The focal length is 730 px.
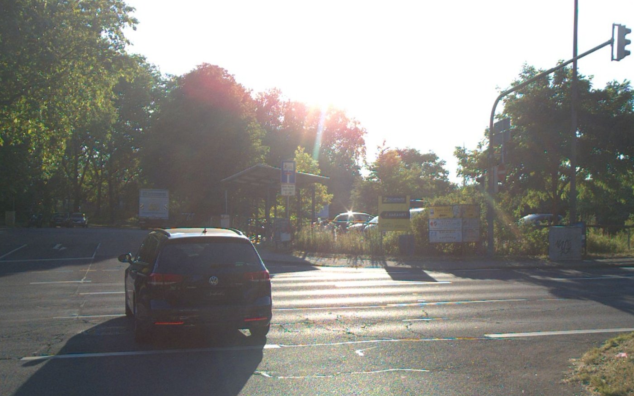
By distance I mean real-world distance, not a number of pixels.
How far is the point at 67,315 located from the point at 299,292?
5.38 meters

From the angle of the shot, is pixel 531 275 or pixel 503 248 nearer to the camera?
pixel 531 275

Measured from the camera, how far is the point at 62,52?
111 feet

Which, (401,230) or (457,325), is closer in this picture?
(457,325)

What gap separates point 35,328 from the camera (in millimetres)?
11675

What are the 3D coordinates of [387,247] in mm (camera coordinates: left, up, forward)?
(-2703, -1819, 28073)

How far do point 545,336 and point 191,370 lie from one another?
5.20 m

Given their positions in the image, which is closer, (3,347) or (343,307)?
(3,347)

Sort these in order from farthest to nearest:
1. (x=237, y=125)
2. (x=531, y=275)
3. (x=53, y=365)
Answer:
(x=237, y=125) → (x=531, y=275) → (x=53, y=365)

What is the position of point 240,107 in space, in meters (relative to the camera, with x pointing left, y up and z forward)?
(6.70, 7.55, 64.72)

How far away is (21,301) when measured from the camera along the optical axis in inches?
606

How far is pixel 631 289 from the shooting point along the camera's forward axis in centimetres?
1689

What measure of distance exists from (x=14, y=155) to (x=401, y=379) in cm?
5497

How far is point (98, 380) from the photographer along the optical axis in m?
7.47

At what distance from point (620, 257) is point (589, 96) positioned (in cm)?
574

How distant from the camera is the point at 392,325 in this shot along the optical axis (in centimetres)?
1143

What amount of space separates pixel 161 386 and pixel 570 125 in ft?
72.5

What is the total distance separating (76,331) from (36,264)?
17216mm

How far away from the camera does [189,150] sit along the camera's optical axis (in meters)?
63.4

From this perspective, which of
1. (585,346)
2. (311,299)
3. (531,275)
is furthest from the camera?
(531,275)

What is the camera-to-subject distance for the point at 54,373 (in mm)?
7813

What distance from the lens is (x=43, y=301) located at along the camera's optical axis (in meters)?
15.4

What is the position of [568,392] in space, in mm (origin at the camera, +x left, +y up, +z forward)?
(-2378, -1755, 6781)
